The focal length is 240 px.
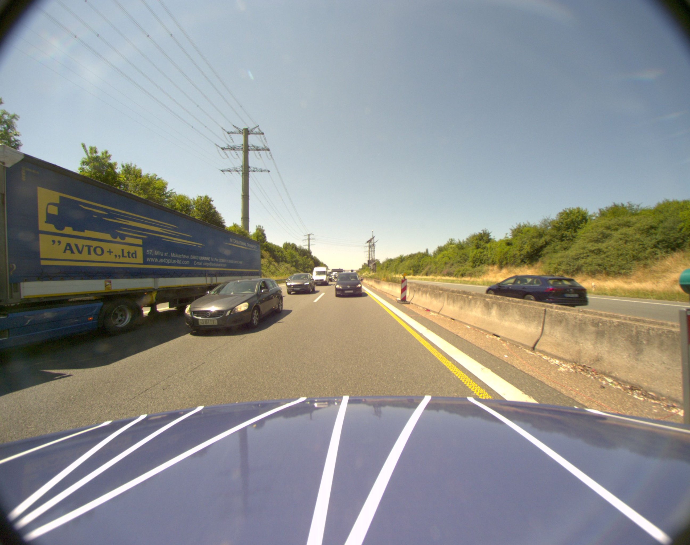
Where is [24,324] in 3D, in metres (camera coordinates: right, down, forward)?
(-6.19, 0.95, 4.67)

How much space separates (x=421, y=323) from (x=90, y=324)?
8705 mm

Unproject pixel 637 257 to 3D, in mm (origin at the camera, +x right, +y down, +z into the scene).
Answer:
(26852, -1584, 22351)

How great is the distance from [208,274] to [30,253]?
20.3ft

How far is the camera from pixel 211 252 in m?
11.2

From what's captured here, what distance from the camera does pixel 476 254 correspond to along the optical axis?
4964cm

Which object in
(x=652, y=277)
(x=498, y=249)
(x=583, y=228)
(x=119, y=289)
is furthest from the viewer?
(x=498, y=249)

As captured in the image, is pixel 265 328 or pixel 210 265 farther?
pixel 210 265

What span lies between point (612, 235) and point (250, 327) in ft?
120

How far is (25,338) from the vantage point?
469 cm

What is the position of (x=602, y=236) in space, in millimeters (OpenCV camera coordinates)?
(27834, -4219, 26344)

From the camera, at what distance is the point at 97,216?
20.0 ft

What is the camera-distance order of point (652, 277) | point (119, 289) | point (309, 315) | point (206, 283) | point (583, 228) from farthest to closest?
point (583, 228) > point (652, 277) > point (206, 283) > point (309, 315) > point (119, 289)

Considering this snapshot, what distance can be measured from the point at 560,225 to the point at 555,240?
6.75 ft

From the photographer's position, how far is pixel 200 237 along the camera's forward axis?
10.5m

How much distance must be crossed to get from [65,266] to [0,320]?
4.45 ft

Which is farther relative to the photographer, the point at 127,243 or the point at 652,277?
the point at 652,277

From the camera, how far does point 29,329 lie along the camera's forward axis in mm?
4730

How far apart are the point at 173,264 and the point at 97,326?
3.20 m

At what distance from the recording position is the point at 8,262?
14.8 feet

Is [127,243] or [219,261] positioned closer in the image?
[127,243]

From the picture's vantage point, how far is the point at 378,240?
106 feet

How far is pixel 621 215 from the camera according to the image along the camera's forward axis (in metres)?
26.4
